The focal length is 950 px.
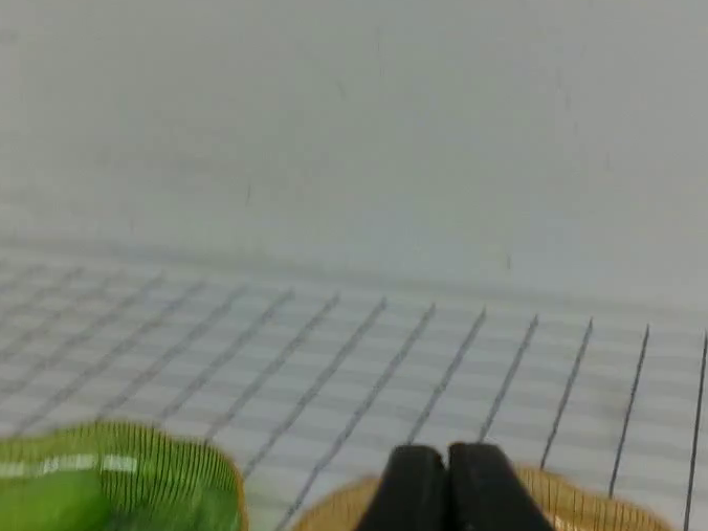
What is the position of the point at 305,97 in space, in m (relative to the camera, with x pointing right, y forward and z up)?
(-0.043, 0.859, 0.151)

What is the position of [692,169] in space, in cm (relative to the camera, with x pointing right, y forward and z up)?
(27.4, 75.6, 7.8)

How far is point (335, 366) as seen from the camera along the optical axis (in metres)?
0.785

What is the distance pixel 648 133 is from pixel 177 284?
0.476 metres

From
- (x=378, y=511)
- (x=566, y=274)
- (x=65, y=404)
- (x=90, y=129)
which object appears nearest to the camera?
(x=378, y=511)

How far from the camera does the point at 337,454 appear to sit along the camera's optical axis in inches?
26.31

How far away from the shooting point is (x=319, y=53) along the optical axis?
2.740 ft

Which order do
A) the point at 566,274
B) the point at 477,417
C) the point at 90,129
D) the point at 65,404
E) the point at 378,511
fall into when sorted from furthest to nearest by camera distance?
the point at 90,129 → the point at 566,274 → the point at 65,404 → the point at 477,417 → the point at 378,511

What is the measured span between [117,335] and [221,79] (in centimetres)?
25.1

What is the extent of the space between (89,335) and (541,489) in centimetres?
47.8

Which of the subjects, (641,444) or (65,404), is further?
(65,404)

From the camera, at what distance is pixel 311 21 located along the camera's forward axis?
2.707 ft

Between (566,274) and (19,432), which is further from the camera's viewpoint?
(566,274)

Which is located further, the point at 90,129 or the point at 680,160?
the point at 90,129

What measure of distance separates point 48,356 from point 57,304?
10.8 cm

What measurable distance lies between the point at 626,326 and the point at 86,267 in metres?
0.556

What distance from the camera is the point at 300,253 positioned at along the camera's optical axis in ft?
3.060

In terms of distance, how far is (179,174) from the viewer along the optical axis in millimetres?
944

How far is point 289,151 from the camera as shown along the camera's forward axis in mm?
887

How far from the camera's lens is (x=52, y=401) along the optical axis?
768mm

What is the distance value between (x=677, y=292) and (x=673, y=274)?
1.7 centimetres

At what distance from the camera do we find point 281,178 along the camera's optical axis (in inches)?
35.54

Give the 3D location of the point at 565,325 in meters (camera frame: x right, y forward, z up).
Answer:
(0.185, 0.823, -0.052)
